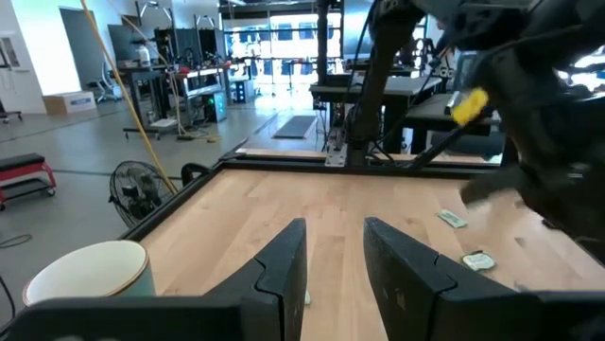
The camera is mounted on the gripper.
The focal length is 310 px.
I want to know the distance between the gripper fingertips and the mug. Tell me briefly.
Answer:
roughly 0.261 m
